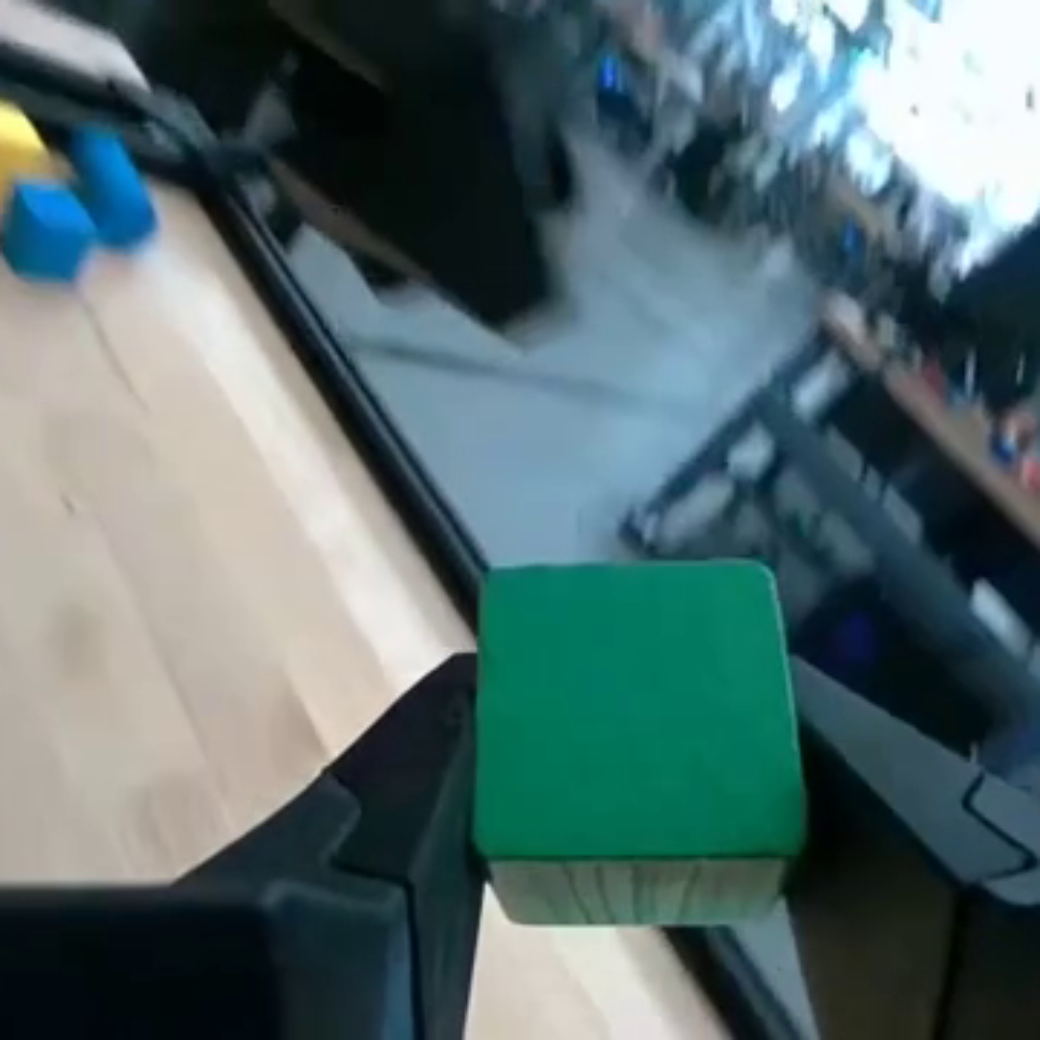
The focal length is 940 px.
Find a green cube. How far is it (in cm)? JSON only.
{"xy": [637, 735], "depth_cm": 8.4}
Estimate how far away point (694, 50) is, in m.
4.688
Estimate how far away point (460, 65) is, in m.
0.158
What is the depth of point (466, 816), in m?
0.082
